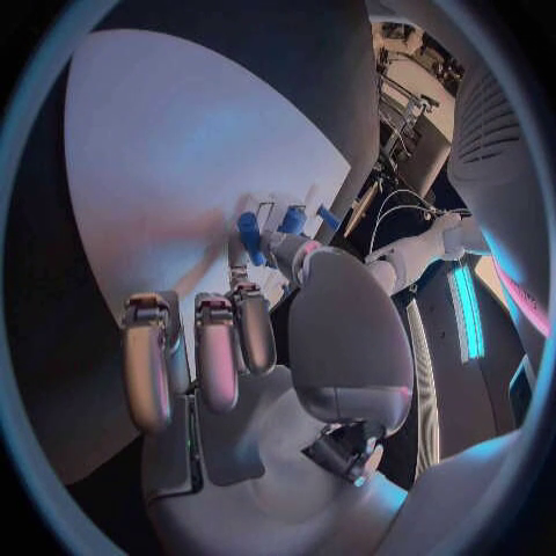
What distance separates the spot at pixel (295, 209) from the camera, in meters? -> 0.152
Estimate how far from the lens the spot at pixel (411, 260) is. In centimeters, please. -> 33.7
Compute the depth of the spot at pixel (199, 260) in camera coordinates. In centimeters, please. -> 11.8
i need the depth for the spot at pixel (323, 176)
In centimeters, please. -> 20.5
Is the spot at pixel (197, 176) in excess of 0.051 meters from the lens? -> yes
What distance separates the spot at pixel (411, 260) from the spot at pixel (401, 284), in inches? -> 2.6
